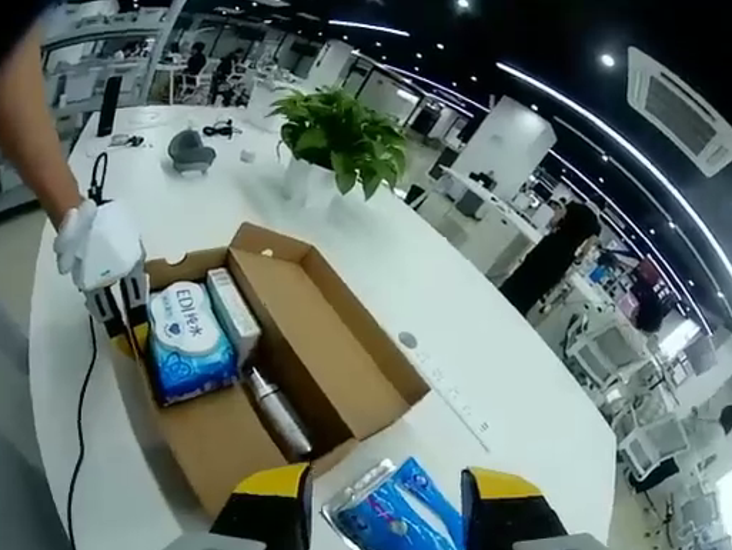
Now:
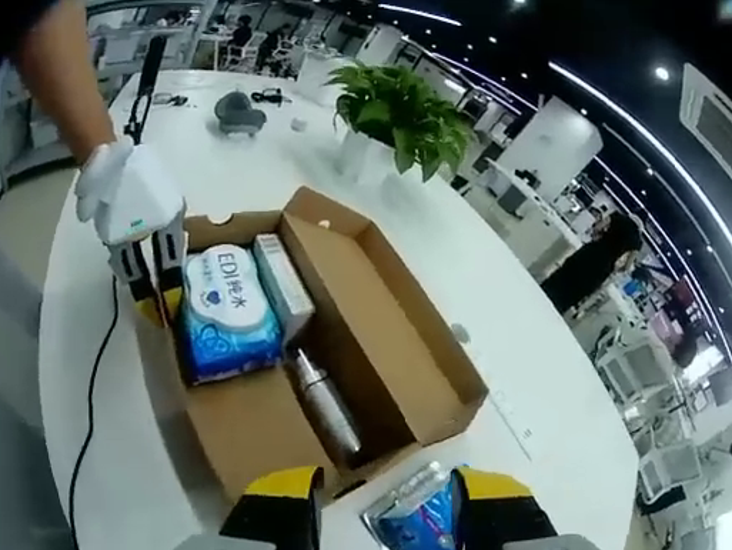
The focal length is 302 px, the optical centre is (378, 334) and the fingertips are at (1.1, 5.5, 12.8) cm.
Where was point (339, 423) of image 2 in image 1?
[289, 428]
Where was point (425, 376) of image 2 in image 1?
[372, 381]
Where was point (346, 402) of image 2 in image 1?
[295, 409]
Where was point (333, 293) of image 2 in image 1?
[274, 316]
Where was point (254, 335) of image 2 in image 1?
[211, 357]
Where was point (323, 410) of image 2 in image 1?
[275, 418]
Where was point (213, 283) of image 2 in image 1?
[173, 317]
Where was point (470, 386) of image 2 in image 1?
[411, 386]
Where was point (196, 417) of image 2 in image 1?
[168, 434]
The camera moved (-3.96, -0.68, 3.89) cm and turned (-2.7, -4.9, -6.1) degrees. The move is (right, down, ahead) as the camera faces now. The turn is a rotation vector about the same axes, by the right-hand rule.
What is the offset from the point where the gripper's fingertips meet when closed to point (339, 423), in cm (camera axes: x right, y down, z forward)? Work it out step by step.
Match in image 1: (289, 428)
Lens distortion: too large to triangulate
Depth ≈ 27.3 cm
Right of the camera ≈ -3.7 cm
Down from the camera ≈ 8.3 cm
Offset = (right, down, depth) - fingertips = (-3.7, 8.3, 27.3) - (1.1, 5.5, 12.8) = (-4.8, 2.8, 14.5) cm
Would the fingertips close on that exact spot? no
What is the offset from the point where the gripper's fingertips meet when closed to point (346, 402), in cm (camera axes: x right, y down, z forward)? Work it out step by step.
Match in image 1: (295, 409)
Lens distortion: too large to triangulate
Depth ≈ 28.8 cm
Right of the camera ≈ -3.2 cm
Down from the camera ≈ 6.6 cm
Offset = (right, down, depth) - fingertips = (-3.2, 6.6, 28.8) - (1.1, 5.5, 12.8) = (-4.3, 1.1, 16.0) cm
Would the fingertips close on that exact spot? no
